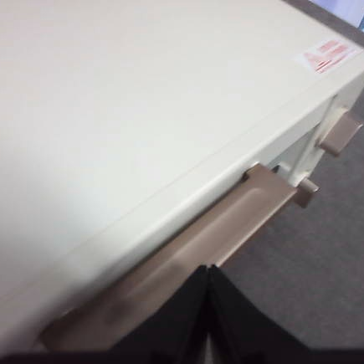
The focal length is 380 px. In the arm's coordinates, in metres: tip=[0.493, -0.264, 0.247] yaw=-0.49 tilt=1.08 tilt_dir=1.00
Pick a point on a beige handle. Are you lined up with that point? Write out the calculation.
Beige handle: pixel (217, 234)
Spot straight below the gripper: (202, 316)
Error right in the image ≈ 0.007 m
Error up in the image ≈ 0.044 m
Image right, in the arm's axes = (cos(yaw), sin(yaw)) = (cos(-0.49), sin(-0.49)) = (0.882, -0.471)
Image up, in the arm's axes = (-sin(yaw), cos(yaw)) = (0.471, 0.882)
Move = error right × image right + error up × image up = 0.007 × (0.882, -0.471) + 0.044 × (0.471, 0.882) = (0.027, 0.036) m
New position = tip + move = (0.493, -0.264) + (0.027, 0.036) = (0.520, -0.228) m
Distance to move = √(0.027² + 0.036²) = 0.045 m
Lined up (within 0.02 m)? 0.045 ≥ 0.02, so no
